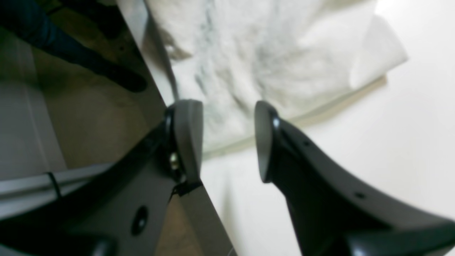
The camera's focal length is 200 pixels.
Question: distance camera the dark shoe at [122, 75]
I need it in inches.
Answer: 38.9 inches

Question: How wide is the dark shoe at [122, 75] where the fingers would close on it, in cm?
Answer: 9.4 centimetres

